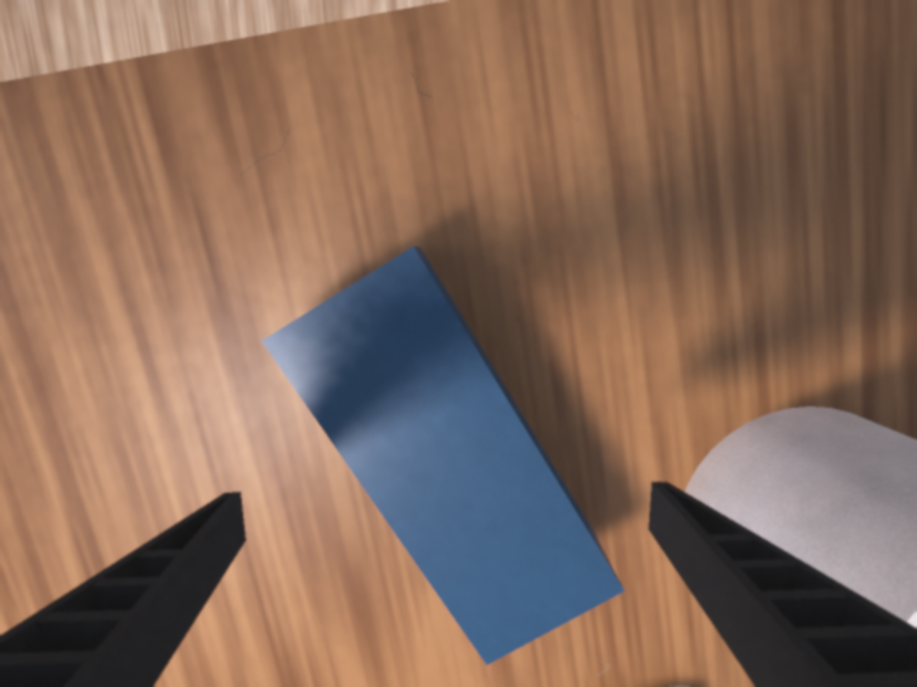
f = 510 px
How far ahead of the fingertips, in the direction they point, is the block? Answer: 1 in more.
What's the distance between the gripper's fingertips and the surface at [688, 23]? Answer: The fingertips are 6 in from the surface at [688, 23].
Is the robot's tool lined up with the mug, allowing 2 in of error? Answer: no
